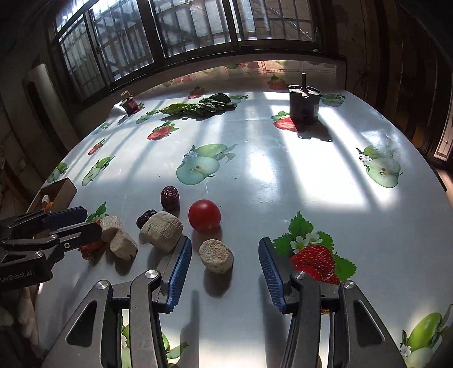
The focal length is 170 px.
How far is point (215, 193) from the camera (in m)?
0.197
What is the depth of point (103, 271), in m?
0.150
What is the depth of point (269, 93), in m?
0.404
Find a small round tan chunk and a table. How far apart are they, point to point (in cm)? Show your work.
Small round tan chunk: pixel (215, 256), depth: about 12.4 cm
Table: pixel (283, 175), depth: about 19.6 cm
Gap in the image plane: about 10.2 cm
Depth gap = 19.6 - 12.4 = 7.2 cm
Straight-line distance = sqrt(gap in the image plane^2 + depth gap^2) = sqrt(10.2^2 + 7.2^2) = 12.5 cm
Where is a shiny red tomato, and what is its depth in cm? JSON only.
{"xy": [204, 214], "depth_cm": 15.0}
